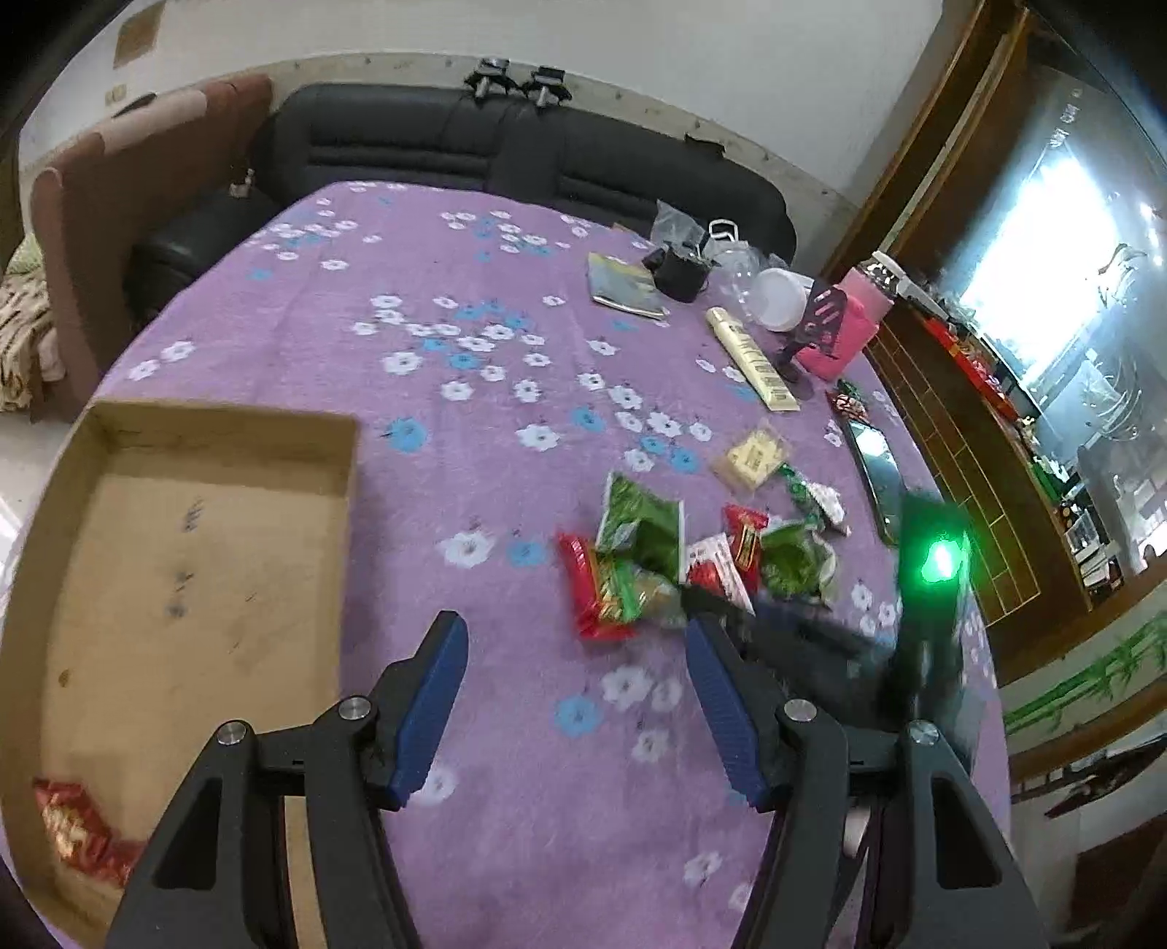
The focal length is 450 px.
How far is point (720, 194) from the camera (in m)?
1.141
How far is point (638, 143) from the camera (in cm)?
104.1
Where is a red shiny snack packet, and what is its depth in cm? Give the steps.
Location: (593, 581)
Edge pixels: (582, 537), (608, 640)
Apparent size = √((608 - 582)² + (640 - 537)²) = 106 px
Actual size ≈ 5.5 cm
Distance from the camera = focal length × actual size / apparent size = 450 × 5.5 / 106 = 23.3 cm
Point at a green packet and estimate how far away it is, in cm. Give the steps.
Location: (642, 525)
Edge pixels: (603, 511), (684, 542)
Apparent size = √((684 - 603)² + (542 - 511)²) = 87 px
Actual size ≈ 4.8 cm
Distance from the camera = focal length × actual size / apparent size = 450 × 4.8 / 87 = 24.8 cm
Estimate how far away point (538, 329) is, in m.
0.354
